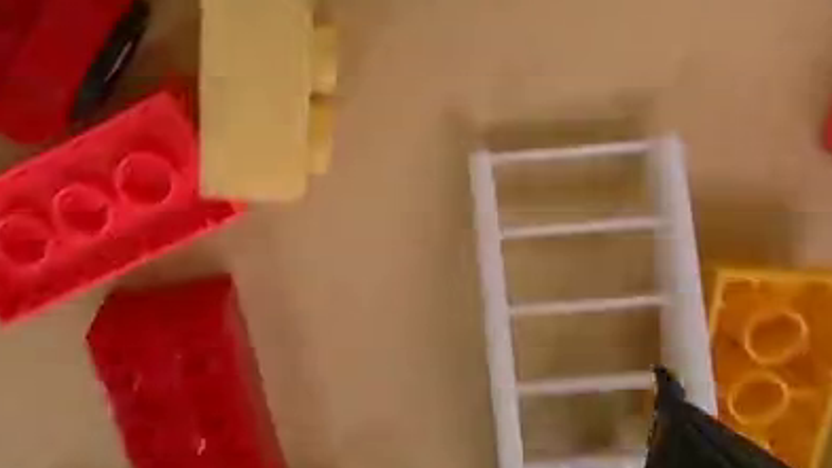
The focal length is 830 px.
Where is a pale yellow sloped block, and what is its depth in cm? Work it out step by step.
Position in the image: (257, 60)
Edge pixels: (197, 62), (337, 62)
Size in pixels = 337 - 197 = 140 px
Physical size ≈ 2.6 cm
Distance from the camera = focal length * physical size / size in pixels = 830 * 2.6 / 140 = 15.4 cm
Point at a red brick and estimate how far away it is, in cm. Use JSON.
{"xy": [87, 204], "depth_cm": 17.9}
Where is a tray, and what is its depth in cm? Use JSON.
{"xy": [401, 60], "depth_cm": 18.1}
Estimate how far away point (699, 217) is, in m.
0.191
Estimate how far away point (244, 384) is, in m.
0.191
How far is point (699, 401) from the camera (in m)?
0.165
